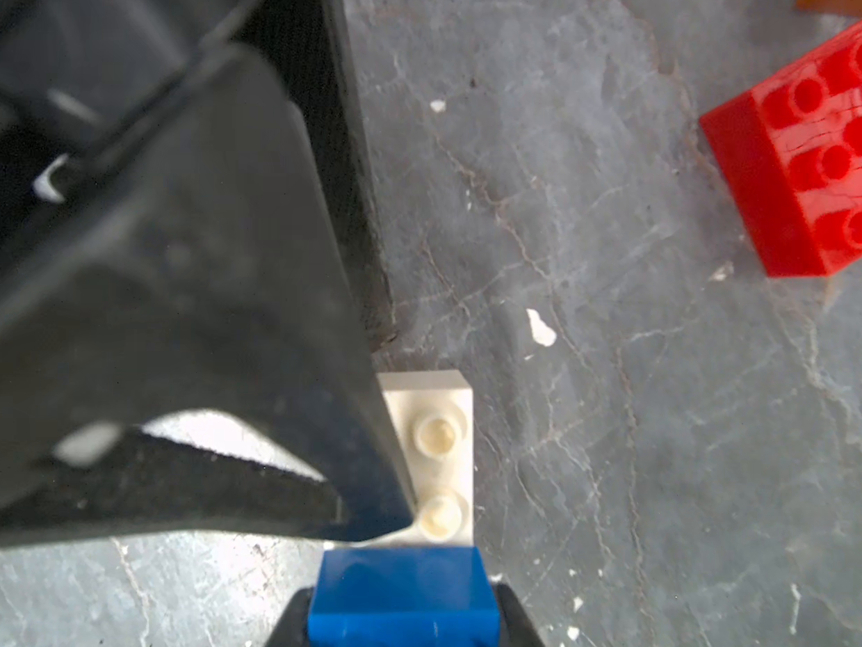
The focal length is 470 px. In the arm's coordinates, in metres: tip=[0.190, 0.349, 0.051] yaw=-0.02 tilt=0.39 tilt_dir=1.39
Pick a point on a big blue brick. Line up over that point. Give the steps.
Big blue brick: pixel (402, 619)
Spot straight below the gripper: (403, 611)
Offset right in the picture ~ -0.001 m
Offset up in the picture ~ 0.010 m
Picture right, in the arm's axes = (cos(yaw), sin(yaw)) = (cos(-0.02), sin(-0.02)) = (1.000, -0.020)
Picture up, in the arm's axes = (-sin(yaw), cos(yaw)) = (0.020, 1.000)
Move = offset right * picture right + offset up * picture up = -0.001 * (1.000, -0.020) + 0.010 * (0.020, 1.000) = (-0.001, 0.010) m
Goal = tip + move = (0.190, 0.349) + (-0.001, 0.010) = (0.189, 0.359) m
Length of the move = sqrt((-0.001)**2 + 0.010**2) = 0.010 m
Already lined up (within 0.02 m)? 0.010 < 0.02, so yes
